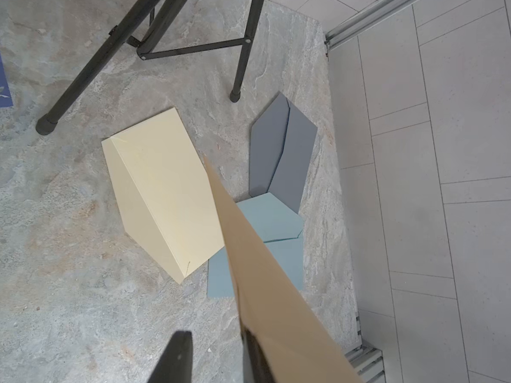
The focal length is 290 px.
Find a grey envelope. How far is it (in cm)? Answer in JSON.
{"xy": [283, 132], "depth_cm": 57.9}
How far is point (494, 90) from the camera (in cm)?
50.9
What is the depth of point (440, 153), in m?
0.58
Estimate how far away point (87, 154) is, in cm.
37.4
